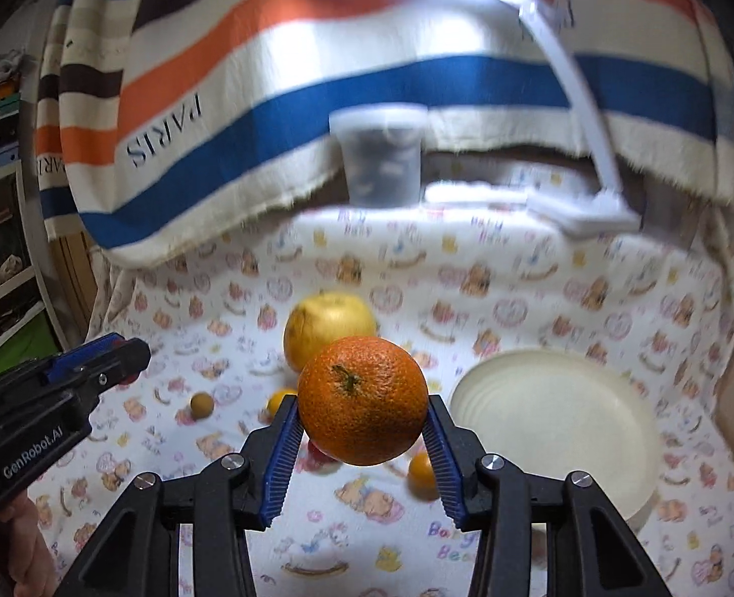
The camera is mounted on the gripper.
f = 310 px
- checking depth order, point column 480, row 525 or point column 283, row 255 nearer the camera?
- The nearer one is point column 480, row 525.
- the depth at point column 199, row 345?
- That's 362mm.
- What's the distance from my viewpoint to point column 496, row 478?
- About 65mm from the camera.
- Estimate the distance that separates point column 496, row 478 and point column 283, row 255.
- Estimated: 319mm.
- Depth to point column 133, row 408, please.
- 252mm from the camera.
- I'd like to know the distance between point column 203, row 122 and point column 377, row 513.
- approx 397mm
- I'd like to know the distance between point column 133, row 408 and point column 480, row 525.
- About 350mm, straight-line.
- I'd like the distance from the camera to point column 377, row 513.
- I'd estimate 168mm.
